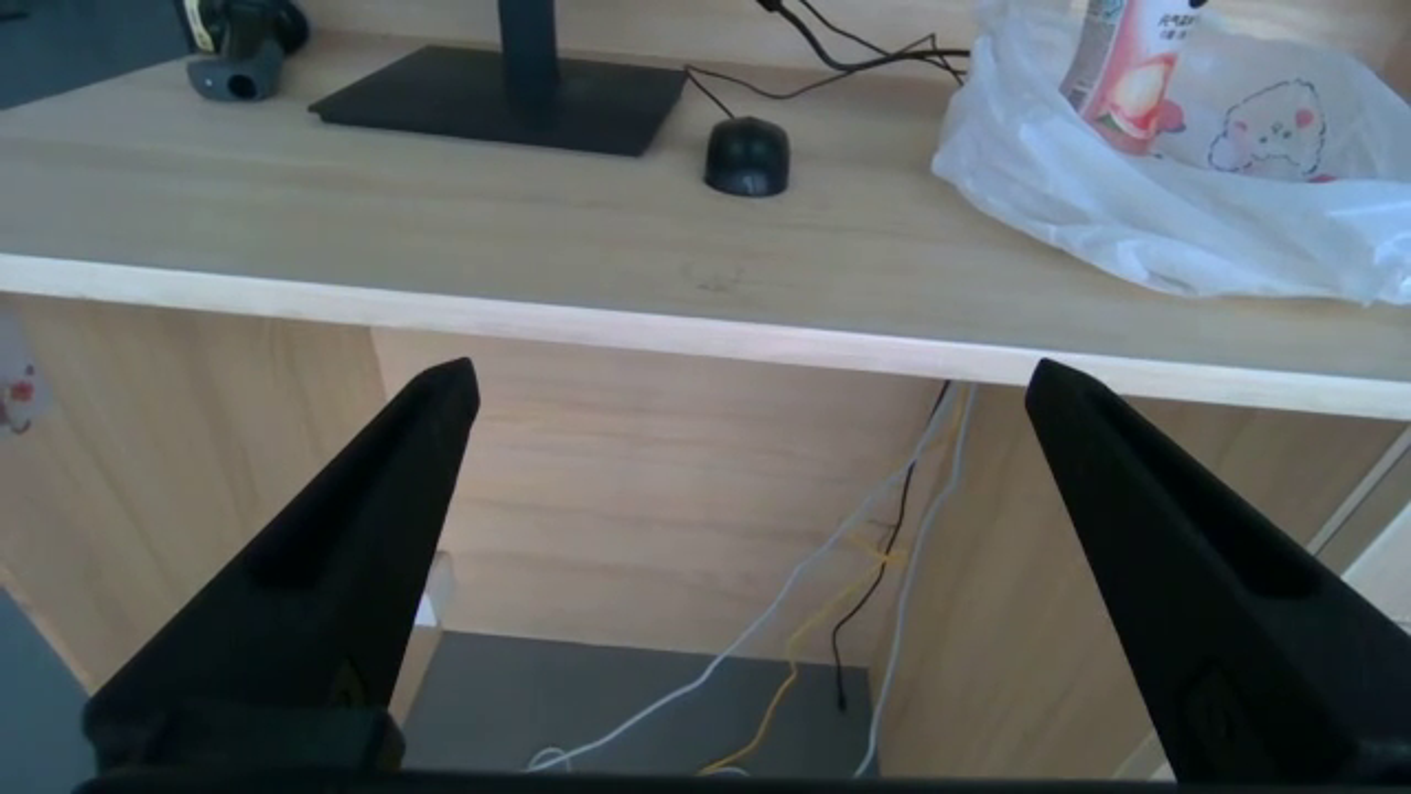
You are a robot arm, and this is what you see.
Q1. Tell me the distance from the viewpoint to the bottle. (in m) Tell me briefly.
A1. Roughly 0.415m from the viewpoint.

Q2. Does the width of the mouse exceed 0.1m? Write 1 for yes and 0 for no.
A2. 0

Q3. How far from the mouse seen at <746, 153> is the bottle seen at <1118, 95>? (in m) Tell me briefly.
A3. Close to 0.222m.

